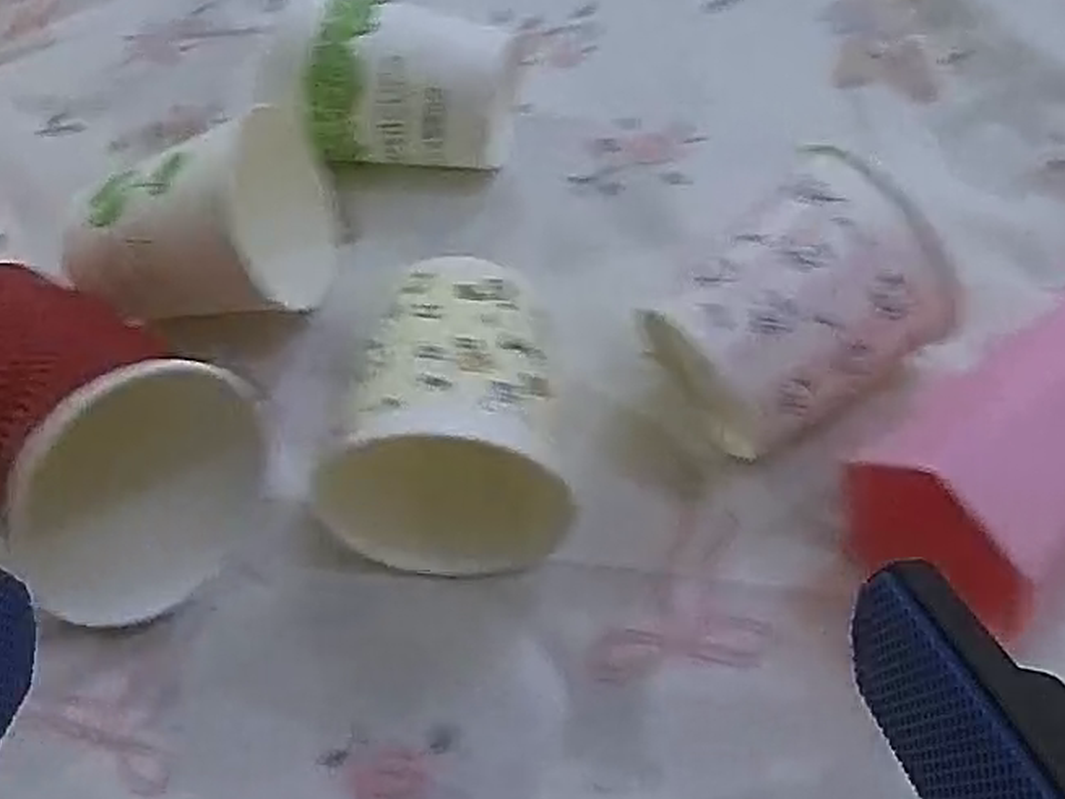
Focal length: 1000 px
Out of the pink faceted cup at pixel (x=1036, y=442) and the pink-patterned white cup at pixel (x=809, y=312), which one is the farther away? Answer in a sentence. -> Ranking the pink faceted cup at pixel (x=1036, y=442) and the pink-patterned white cup at pixel (x=809, y=312) by depth, the farther comes out as the pink-patterned white cup.
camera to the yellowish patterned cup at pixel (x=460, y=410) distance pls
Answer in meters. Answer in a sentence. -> The z-distance from the camera to the yellowish patterned cup at pixel (x=460, y=410) is 0.241 meters.
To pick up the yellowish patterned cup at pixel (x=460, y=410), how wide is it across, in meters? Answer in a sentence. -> In reality, the yellowish patterned cup at pixel (x=460, y=410) is 0.055 meters wide.
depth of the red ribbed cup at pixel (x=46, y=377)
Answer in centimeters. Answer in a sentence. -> The estimated depth of the red ribbed cup at pixel (x=46, y=377) from the camera is 25.7 centimeters.
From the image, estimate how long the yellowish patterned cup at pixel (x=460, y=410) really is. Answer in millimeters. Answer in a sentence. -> The length of the yellowish patterned cup at pixel (x=460, y=410) is about 88 millimeters.
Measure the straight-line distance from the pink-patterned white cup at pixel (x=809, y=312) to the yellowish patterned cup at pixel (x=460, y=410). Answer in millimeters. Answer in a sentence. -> The actual distance between the pink-patterned white cup at pixel (x=809, y=312) and the yellowish patterned cup at pixel (x=460, y=410) is close to 92 millimeters.
